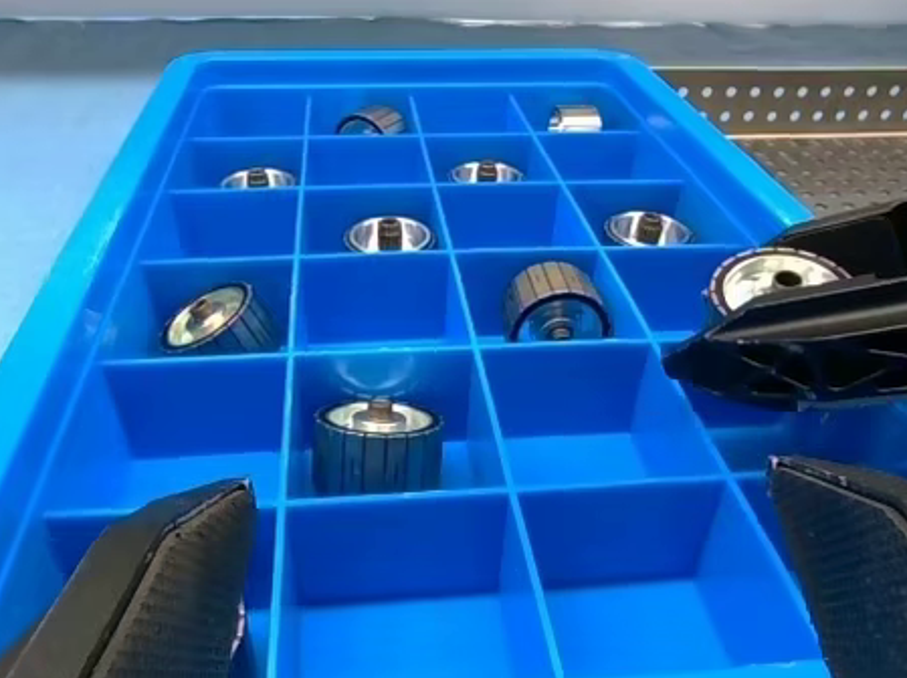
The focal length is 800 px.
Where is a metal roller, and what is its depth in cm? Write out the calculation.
Location: (378, 444)
Endpoints: (314, 445), (441, 445)
Apparent span = 441 - 314 = 127 px
Physical span ~ 3.3 cm
Depth = focal length * physical span / apparent span = 800 * 3.3 / 127 = 20.8 cm
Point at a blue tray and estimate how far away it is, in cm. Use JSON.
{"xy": [576, 616], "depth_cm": 19.3}
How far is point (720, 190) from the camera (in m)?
0.285
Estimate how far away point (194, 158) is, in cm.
31.9
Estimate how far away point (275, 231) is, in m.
0.296
